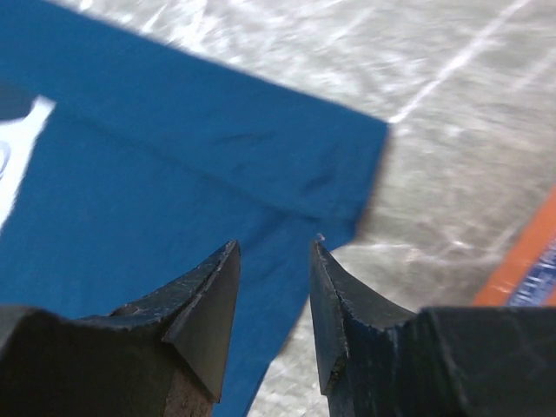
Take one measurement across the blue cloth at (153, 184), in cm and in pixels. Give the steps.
Physical size: about 21.8 cm
Edges: (109, 310), (198, 58)
Size in pixels = sqrt((198 - 109)^2 + (310 - 58)^2) = 267 px
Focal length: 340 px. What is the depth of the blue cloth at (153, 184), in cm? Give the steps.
Distance = focal length * physical size / size in pixels = 340 * 21.8 / 267 = 27.8 cm
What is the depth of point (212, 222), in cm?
27.1
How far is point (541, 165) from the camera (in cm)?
24.0
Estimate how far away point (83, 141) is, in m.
0.28
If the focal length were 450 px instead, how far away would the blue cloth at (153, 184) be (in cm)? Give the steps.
Distance = focal length * physical size / size in pixels = 450 * 21.8 / 267 = 36.7 cm
